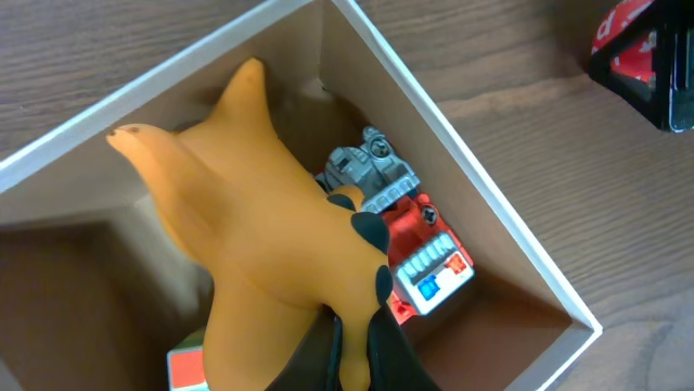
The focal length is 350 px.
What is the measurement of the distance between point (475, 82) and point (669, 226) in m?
0.182

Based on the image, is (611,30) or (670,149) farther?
(670,149)

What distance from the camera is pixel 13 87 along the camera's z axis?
0.219 m

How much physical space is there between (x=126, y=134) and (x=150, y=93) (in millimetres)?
35

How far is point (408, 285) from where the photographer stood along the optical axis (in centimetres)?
15.1

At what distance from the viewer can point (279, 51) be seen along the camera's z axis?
0.166 m

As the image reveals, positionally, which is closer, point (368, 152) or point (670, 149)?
point (368, 152)

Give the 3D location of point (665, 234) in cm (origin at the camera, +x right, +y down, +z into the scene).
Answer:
(23.5, 2.8, 26.0)

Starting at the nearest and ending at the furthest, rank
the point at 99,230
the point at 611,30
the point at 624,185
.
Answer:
the point at 99,230 → the point at 611,30 → the point at 624,185

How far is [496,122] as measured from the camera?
0.254 m

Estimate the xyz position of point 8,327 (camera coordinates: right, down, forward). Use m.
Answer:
(-0.128, 0.049, 0.131)

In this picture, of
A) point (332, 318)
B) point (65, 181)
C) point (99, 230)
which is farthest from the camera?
point (99, 230)

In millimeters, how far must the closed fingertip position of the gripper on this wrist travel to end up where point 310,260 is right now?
21

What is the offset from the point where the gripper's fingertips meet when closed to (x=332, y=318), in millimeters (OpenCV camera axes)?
(-3, -6, -14)

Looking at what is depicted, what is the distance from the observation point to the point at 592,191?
0.257 metres

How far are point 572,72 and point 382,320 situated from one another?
276 millimetres

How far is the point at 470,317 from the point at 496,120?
0.139 m

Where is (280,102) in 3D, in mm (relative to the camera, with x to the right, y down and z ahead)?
(-46, -62, 233)

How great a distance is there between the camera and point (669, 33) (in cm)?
16.2

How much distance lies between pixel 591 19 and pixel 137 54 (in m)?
0.335

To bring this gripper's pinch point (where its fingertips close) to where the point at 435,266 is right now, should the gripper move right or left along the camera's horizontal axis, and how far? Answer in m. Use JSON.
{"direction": "right", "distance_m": 0.038}

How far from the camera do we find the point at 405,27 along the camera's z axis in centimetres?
25.4

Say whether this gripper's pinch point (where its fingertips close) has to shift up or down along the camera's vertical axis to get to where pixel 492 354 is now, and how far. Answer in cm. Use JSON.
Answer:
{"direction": "down", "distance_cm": 4.3}

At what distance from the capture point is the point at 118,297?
7.89 inches

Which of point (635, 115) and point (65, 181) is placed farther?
point (635, 115)

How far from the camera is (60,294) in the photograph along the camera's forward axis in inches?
6.38
